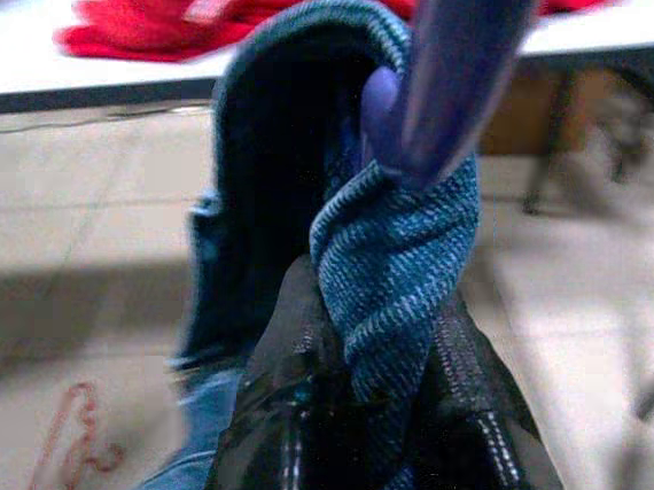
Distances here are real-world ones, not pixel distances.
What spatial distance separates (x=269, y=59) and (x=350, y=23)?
0.019 metres

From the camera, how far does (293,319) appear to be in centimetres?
6.8

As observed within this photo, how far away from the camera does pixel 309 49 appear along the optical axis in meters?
0.079

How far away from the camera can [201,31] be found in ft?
1.180

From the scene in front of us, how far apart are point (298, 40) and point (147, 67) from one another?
0.325m

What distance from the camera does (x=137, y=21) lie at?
14.28 inches

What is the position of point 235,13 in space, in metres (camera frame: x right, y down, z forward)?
(-0.076, -0.192, 0.380)

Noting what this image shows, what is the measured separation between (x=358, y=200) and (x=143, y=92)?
33.9cm

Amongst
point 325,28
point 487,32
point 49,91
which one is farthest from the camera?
point 49,91

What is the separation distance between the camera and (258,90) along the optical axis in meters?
0.088

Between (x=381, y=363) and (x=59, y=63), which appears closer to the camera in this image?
(x=381, y=363)

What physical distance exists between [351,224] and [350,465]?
0.031m

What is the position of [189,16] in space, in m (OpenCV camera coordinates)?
(-0.106, -0.175, 0.352)

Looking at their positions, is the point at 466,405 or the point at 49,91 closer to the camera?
the point at 466,405

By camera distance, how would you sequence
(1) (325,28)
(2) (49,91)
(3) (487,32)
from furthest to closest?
1. (2) (49,91)
2. (1) (325,28)
3. (3) (487,32)

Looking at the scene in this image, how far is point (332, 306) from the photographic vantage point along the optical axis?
0.065 meters

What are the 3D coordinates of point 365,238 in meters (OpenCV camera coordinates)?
(0.005, -0.001, 0.060)

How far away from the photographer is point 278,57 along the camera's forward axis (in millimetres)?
82

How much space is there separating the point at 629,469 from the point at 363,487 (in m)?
1.002

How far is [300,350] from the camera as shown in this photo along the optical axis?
6.1 cm

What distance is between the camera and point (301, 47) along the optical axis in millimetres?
79

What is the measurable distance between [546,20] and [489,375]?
1.373 ft
